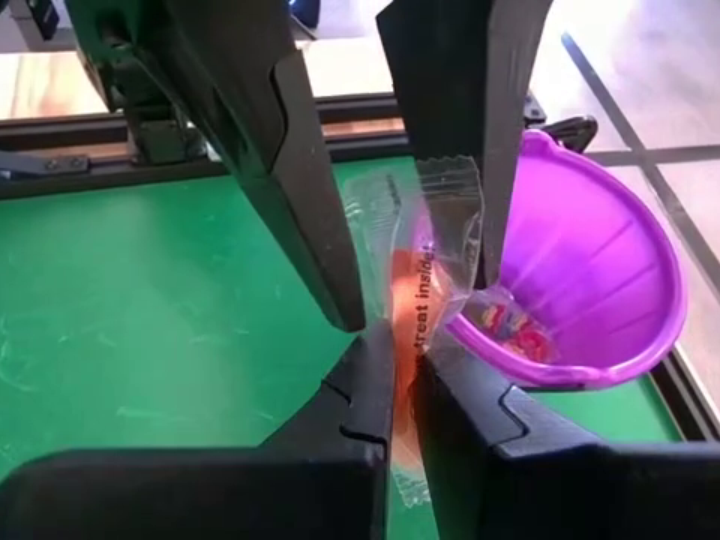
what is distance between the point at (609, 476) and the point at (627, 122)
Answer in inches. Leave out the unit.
86.4
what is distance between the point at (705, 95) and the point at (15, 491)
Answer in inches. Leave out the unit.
103.2
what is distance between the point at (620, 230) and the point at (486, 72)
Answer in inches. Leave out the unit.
10.8
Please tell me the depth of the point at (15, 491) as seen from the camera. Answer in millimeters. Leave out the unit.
34
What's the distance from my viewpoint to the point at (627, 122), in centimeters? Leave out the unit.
188.0
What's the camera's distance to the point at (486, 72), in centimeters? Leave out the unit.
9.4
